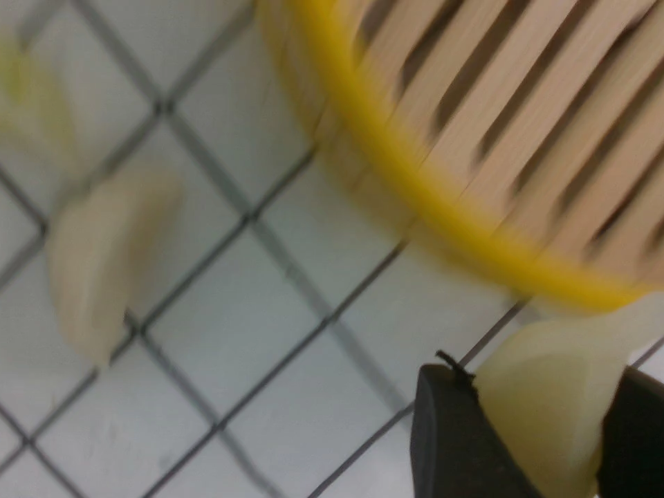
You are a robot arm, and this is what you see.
Tip to tip, the cream dumpling at <104, 263> measures about 5.9 centimetres.
The width of the cream dumpling at <104, 263> is 3.0 centimetres.
Looking at the pale green dumpling at <555, 409> and the cream dumpling at <104, 263>, the camera sits closer to the pale green dumpling.
